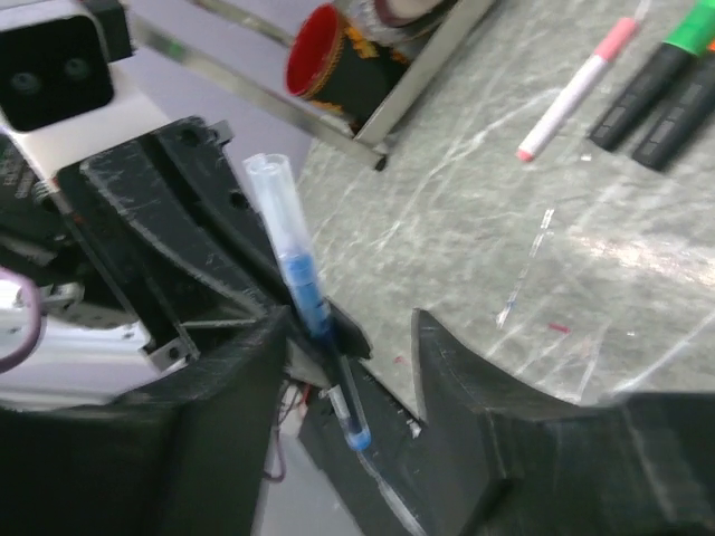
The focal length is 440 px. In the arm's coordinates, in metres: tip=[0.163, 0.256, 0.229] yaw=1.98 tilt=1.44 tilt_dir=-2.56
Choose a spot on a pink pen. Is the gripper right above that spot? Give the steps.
Pink pen: pixel (575, 87)
Where the gripper would land: (350, 320)
Error right in the picture ≈ 0.022 m
Error up in the picture ≈ 0.235 m
Picture right, in the arm's axes = (cos(yaw), sin(yaw)) = (cos(1.98), sin(1.98)) = (-0.398, 0.917)
Picture up, in the arm's axes = (-sin(yaw), cos(yaw)) = (-0.917, -0.398)
Move = error right × picture right + error up × picture up = 0.022 × (-0.398, 0.917) + 0.235 × (-0.917, -0.398) = (-0.224, -0.073) m
Target = tip + move = (0.163, 0.256) + (-0.224, -0.073) = (-0.061, 0.183) m
Distance to move = √((-0.224)² + (-0.073)²) = 0.236 m
Lined up (within 0.02 m)? 0.236 ≥ 0.02, so no
